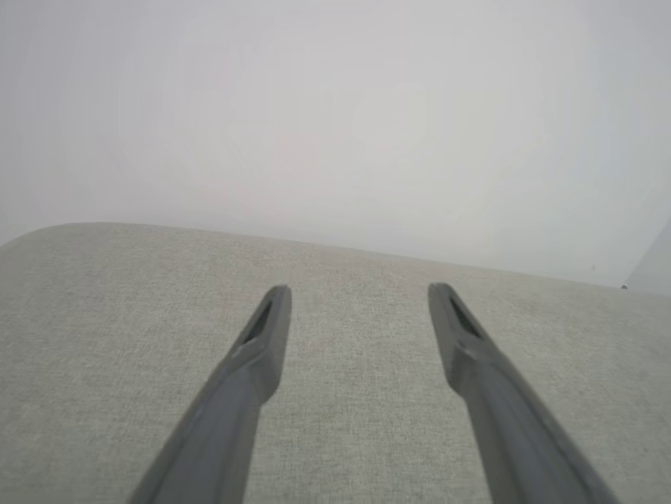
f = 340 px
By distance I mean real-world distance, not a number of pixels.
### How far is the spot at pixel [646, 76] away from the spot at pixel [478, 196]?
13 in.

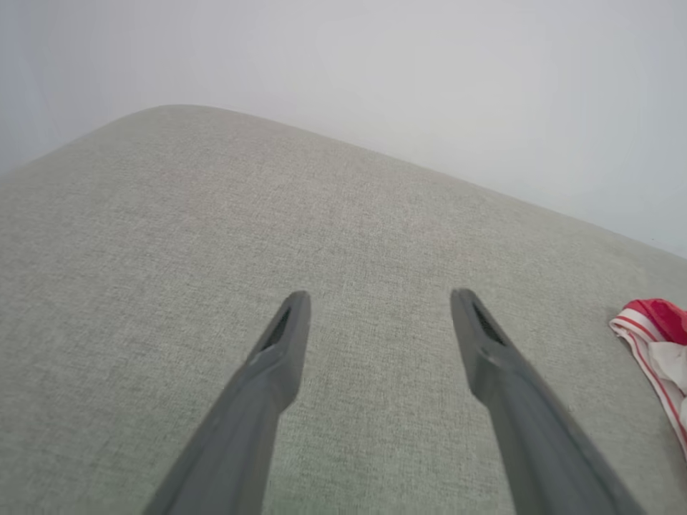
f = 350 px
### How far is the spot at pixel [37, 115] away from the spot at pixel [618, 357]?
38 in.

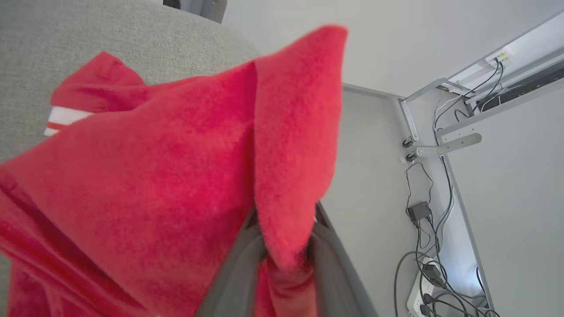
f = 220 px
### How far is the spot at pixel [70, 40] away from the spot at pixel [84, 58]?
1 in.

